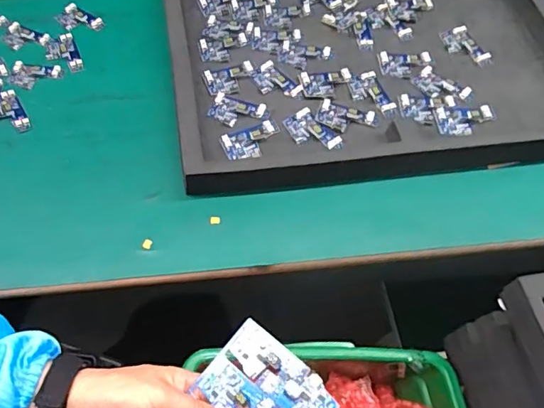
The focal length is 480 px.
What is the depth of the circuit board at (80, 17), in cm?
58.4
